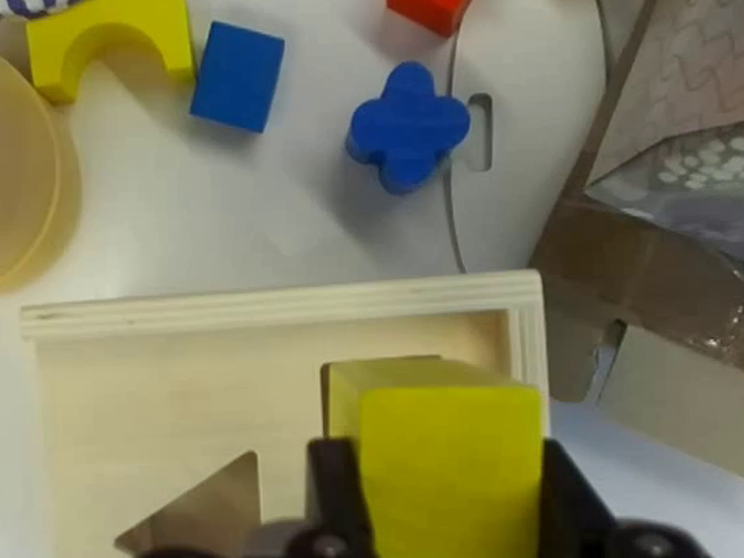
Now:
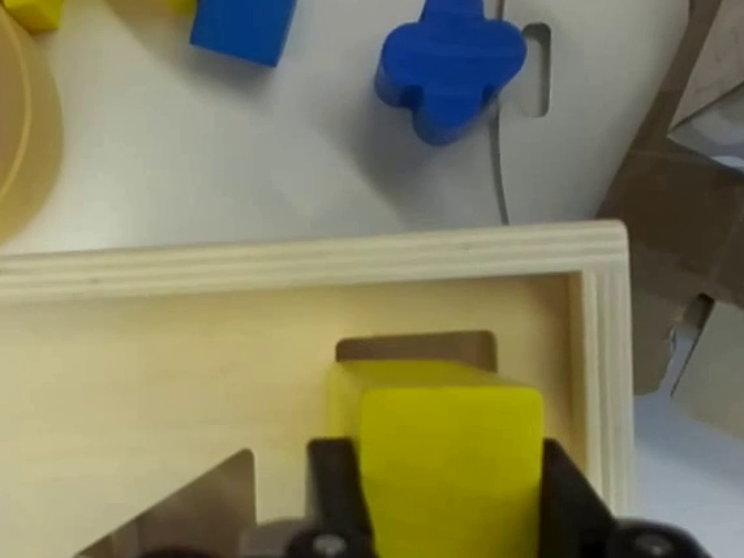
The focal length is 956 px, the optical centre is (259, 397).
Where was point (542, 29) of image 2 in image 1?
[485, 98]
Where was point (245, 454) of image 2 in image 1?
[250, 456]
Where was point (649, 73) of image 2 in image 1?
[574, 134]
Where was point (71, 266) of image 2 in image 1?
[112, 311]
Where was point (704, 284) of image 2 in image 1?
[618, 311]
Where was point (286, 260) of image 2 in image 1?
[278, 304]
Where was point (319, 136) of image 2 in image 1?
[298, 188]
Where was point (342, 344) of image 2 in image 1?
[322, 368]
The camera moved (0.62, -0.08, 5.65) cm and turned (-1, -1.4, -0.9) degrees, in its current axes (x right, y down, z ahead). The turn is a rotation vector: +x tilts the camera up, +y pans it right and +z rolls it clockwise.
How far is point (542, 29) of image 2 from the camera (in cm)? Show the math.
In image 1: (485, 98)
Lens distortion: small
Without the rotation = (485, 98) rotated by (1, 1.4, 0.9) degrees = (516, 81)
Shift in y = 81 - 29 = 52 px
Pixels from centre = 81 - 397 = -316 px
Depth = (focal length × move down - pixels from centre × move ahead) / shift = (956 × (-0.08) - (-316) × 5.65) / 52 = (-76.48 - (-1785.4)) / 52 = 1708.92 / 52 = 32.9 cm
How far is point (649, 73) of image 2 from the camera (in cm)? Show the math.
In image 1: (574, 134)
Lens distortion: small
Without the rotation = (574, 134) rotated by (1, 1.4, 0.9) degrees = (606, 119)
Shift in y = 119 - 73 = 46 px
Pixels from centre = 119 - 397 = -278 px
Depth = (focal length × move down - pixels from centre × move ahead) / shift = (956 × (-0.08) - (-278) × 5.65) / 46 = (-76.48 - (-1570.7)) / 46 = 1494.22 / 46 = 32.5 cm
